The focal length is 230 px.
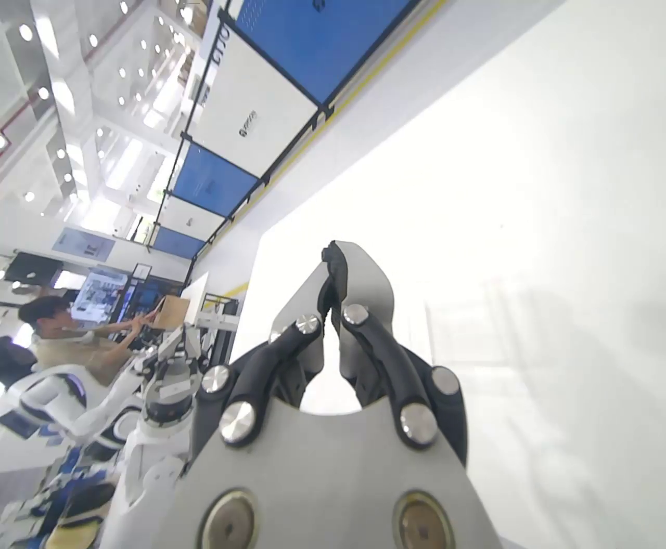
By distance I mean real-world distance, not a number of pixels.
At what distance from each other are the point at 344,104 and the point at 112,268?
455.5 centimetres

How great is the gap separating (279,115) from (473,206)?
275.9cm

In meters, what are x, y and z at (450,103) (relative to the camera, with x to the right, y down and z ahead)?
(0.172, -0.266, 0.399)

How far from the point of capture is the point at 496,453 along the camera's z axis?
0.713 ft

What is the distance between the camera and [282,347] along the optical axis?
78 millimetres

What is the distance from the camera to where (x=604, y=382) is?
0.18 m

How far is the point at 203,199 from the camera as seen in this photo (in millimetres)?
3546

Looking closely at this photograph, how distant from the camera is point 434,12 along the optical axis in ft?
5.41

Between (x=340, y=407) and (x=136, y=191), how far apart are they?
5.77m

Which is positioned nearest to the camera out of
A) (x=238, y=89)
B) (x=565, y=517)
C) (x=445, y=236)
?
(x=565, y=517)

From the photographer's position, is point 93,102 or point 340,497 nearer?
point 340,497

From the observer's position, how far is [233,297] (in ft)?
9.68

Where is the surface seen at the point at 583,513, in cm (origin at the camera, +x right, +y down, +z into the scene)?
(17.2, 19.0, 16.8)

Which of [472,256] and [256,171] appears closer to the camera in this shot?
[472,256]

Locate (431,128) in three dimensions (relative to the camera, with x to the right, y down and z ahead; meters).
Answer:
(0.146, -0.232, 0.416)

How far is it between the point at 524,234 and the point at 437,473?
0.932 feet

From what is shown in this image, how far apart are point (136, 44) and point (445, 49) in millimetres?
5088

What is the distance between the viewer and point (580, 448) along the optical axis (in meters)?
0.18

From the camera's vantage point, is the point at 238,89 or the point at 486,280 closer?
the point at 486,280

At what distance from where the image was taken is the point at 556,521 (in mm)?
176

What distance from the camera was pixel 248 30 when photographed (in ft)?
6.10

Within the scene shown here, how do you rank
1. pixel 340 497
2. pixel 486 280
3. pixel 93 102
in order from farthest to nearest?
pixel 93 102, pixel 486 280, pixel 340 497

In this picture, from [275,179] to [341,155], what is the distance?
4.553 feet
